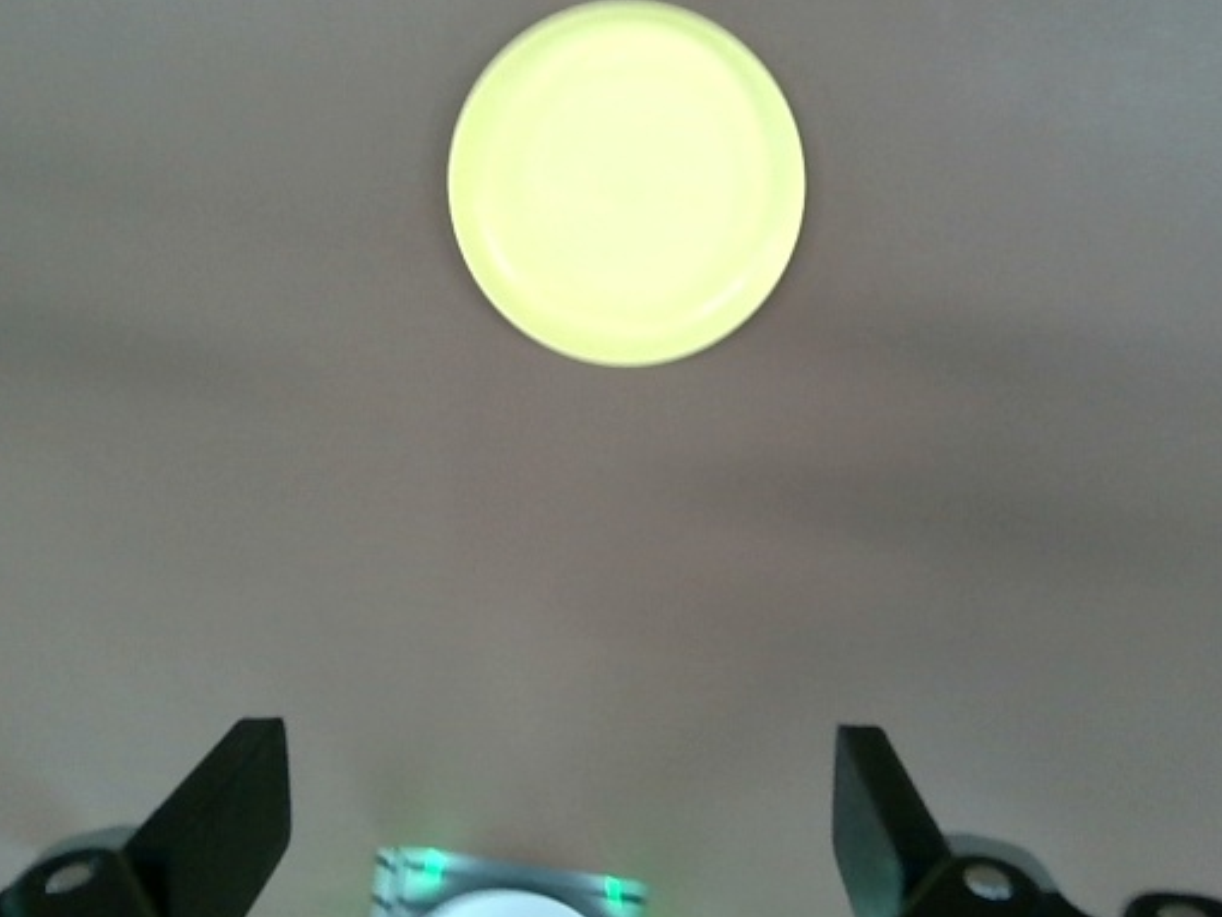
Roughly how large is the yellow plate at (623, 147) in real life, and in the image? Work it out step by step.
Physical span ≈ 18.8 cm
Edge pixels: (626, 1), (626, 363)
Apparent span = 363 - 1 = 362 px
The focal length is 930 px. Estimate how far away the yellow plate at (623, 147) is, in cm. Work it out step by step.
Distance = focal length · physical span / apparent span = 930 · 18.8 / 362 = 48.3 cm
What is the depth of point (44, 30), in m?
0.467
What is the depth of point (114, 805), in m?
0.635
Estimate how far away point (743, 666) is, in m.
0.599
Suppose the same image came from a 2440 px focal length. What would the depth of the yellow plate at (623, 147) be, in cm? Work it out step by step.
Distance = focal length · physical span / apparent span = 2440 · 18.8 / 362 = 126.7 cm
